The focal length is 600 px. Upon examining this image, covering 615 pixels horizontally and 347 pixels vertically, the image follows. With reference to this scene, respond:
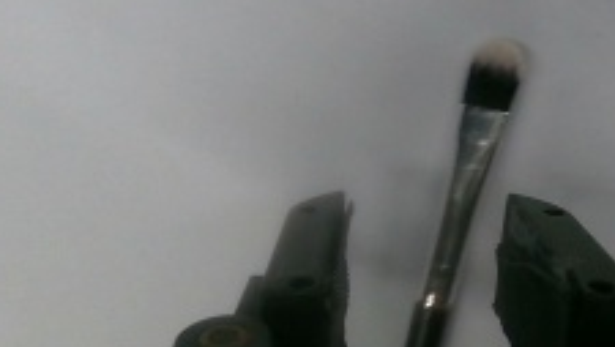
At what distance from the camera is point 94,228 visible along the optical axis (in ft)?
0.437

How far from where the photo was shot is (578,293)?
0.223ft

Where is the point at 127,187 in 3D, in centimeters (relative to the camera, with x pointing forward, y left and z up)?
(13.1, 3.8, -0.3)

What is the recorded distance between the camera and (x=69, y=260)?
0.442ft

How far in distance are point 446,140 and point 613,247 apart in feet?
0.137

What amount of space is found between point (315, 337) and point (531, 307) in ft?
0.103

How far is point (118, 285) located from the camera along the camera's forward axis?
13.4 cm

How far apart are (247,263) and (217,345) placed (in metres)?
0.060

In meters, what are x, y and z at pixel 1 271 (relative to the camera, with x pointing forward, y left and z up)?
(0.137, 0.067, -0.022)

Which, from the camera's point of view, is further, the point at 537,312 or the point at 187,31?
the point at 187,31

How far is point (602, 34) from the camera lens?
11.5cm

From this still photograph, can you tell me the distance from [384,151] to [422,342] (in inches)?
1.66

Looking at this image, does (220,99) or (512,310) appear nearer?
(512,310)

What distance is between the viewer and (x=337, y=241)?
0.088 m

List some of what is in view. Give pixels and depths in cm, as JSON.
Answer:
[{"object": "brush", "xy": [457, 209], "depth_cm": 12.2}]

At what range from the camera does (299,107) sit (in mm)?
124

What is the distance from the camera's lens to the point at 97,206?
0.132m
